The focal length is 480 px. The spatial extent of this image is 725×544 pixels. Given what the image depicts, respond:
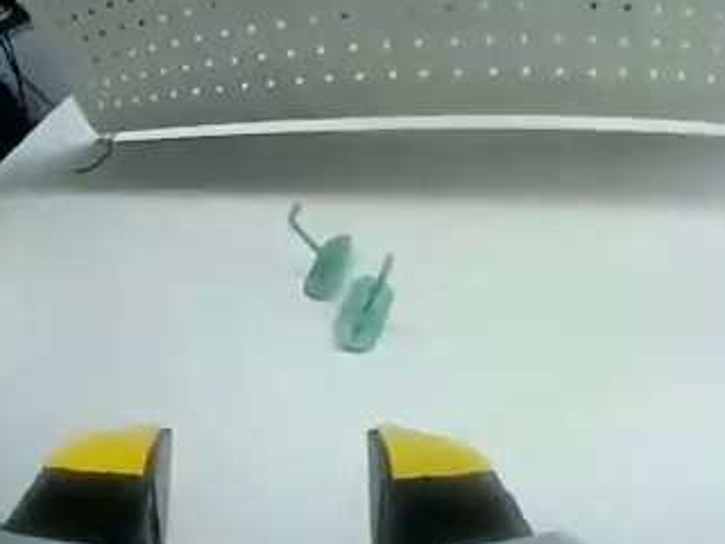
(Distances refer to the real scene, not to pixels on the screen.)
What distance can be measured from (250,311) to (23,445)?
17.4 cm

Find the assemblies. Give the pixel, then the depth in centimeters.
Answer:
(361, 320), 26.3 centimeters

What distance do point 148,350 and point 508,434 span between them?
212 millimetres

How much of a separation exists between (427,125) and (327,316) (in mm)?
188

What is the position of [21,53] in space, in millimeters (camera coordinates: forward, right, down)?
(1790, -1703, -1092)

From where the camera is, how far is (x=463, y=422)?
0.220 metres

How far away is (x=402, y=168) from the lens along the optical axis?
0.346 m

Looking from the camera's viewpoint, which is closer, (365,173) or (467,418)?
(467,418)

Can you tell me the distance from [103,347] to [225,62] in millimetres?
249

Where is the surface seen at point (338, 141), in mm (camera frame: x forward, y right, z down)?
(382, -18, -106)

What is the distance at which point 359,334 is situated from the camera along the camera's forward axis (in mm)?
259

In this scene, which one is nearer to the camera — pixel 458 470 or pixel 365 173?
pixel 458 470

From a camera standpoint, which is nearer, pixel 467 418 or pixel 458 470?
pixel 458 470

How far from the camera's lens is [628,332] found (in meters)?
0.229

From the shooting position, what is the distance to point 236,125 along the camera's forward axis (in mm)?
431

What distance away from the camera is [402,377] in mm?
241

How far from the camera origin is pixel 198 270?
31.3 centimetres

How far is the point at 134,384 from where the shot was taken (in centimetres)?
25.9
